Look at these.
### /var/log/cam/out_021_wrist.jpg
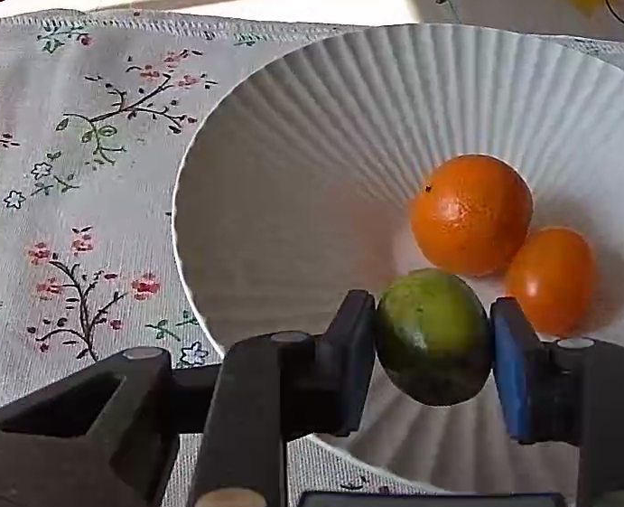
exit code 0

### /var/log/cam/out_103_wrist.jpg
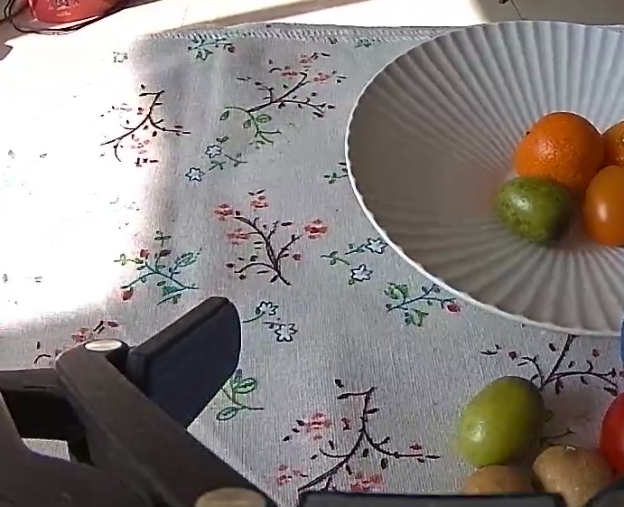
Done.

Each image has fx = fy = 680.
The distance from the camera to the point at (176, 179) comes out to 33.8 cm.
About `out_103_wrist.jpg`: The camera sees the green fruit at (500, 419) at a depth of 21.3 cm.
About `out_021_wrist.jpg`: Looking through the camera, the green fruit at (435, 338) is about 13.8 cm away.
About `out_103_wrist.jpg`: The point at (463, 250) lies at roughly 25.9 cm from the camera.
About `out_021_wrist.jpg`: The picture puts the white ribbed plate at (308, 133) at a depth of 24.8 cm.
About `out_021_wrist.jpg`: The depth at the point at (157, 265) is 24.1 cm.
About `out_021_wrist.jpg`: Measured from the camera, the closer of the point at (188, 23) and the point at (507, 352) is the point at (507, 352).
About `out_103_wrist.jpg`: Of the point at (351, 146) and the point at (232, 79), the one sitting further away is the point at (232, 79).
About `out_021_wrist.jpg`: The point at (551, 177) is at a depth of 25.7 cm.
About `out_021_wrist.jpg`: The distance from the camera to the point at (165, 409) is 9.7 cm.
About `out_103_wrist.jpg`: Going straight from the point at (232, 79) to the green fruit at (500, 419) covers 25.1 cm.
